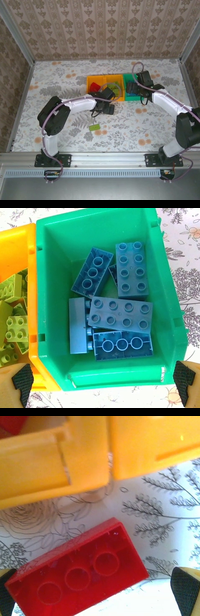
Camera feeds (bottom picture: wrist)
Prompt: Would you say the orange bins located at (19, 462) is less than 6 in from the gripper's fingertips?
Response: yes

